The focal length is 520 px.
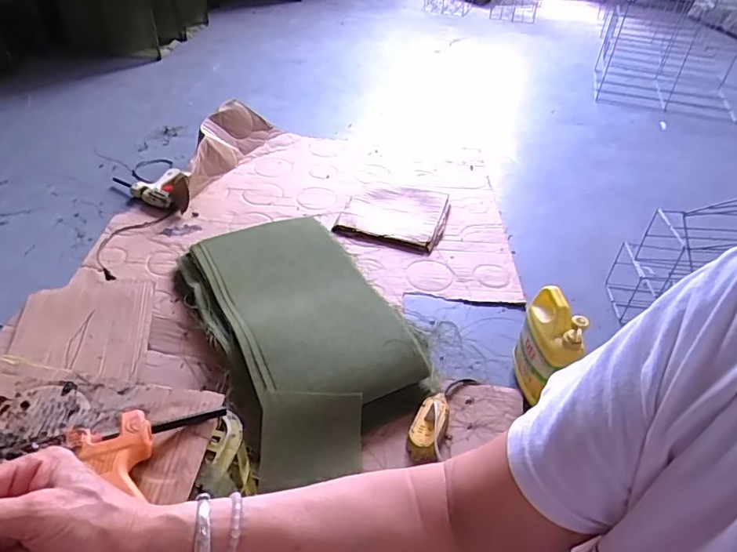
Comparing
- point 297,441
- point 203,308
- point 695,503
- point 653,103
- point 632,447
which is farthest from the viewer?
point 653,103

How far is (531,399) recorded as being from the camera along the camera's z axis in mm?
1025

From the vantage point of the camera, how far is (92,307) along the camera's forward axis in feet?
3.733

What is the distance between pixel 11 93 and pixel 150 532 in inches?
87.04

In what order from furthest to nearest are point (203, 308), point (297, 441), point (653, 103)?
point (653, 103), point (203, 308), point (297, 441)

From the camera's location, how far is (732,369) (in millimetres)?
230

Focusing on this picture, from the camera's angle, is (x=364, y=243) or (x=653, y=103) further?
(x=653, y=103)

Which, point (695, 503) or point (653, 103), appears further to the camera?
point (653, 103)

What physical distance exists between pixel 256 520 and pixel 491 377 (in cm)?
82.5

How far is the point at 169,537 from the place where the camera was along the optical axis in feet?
1.019

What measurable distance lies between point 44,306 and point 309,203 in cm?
71.1

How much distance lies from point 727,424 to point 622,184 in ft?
5.668

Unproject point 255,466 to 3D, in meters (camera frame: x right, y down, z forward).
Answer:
(-0.196, 0.329, 0.907)

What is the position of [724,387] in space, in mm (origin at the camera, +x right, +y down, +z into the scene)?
(157, 49, 231)

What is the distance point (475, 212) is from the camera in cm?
153.9

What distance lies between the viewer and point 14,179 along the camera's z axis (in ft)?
4.984

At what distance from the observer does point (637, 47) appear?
243.9cm

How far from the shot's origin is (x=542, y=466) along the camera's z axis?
309 mm

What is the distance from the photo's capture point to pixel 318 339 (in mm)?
1028

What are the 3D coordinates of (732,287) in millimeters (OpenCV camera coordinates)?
(170, 5, 245)

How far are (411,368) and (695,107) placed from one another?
6.261 ft

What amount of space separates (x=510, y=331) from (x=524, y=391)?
0.170m
